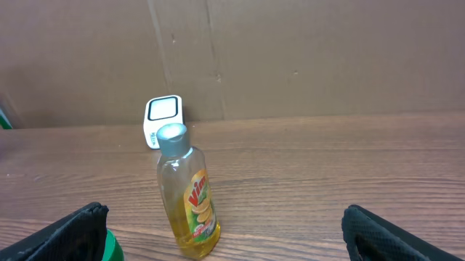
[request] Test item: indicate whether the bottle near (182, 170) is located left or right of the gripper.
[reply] left
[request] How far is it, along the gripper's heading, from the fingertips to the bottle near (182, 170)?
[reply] approx. 12.9 cm
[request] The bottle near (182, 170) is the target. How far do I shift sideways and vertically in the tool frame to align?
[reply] left: 5.0 cm, down: 6.6 cm
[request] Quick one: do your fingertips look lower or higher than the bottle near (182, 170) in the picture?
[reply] lower
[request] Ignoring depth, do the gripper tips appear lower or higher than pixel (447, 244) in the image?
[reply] higher
